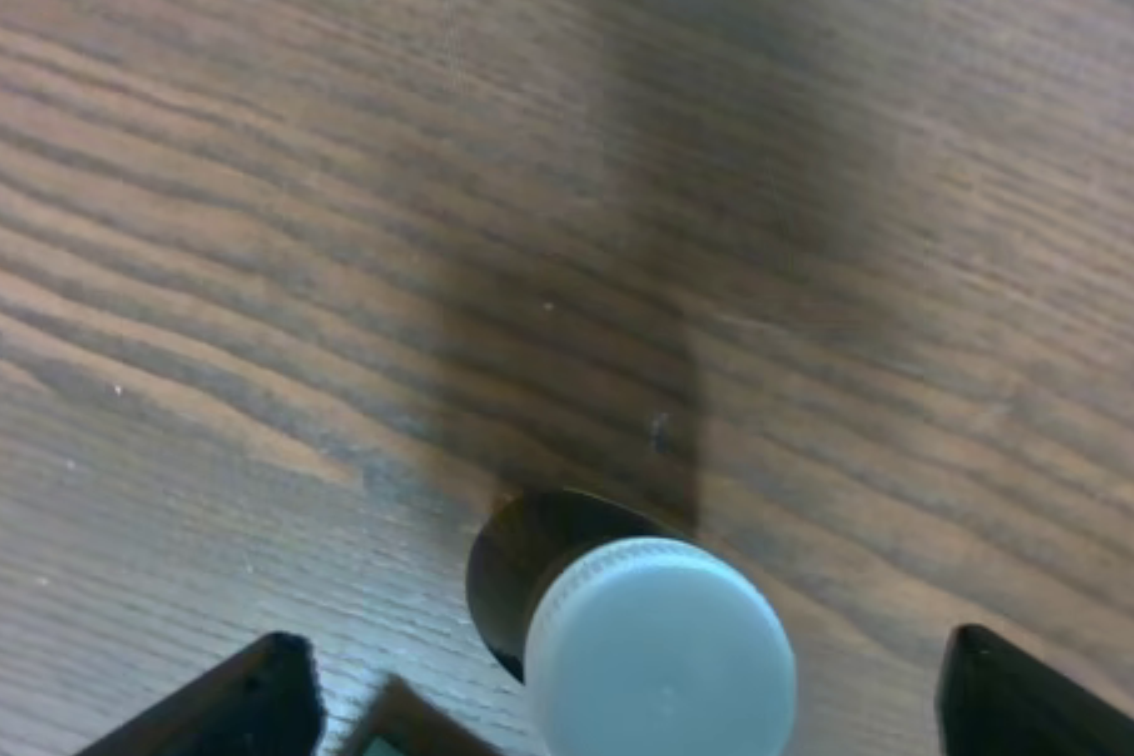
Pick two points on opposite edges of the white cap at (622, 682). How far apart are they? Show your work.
Actual size ≈ 2.9 cm
Endpoints: (526, 682), (794, 682)
Apparent size = 794 - 526 = 268 px
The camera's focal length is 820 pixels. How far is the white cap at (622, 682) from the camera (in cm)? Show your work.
Depth = focal length * actual size / apparent size = 820 * 2.9 / 268 = 8.9 cm
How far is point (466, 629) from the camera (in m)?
0.193
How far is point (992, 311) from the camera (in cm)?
21.7
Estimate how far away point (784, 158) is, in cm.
21.5
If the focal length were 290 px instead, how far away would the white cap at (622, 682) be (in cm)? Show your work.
Depth = focal length * actual size / apparent size = 290 * 2.9 / 268 = 3.1 cm
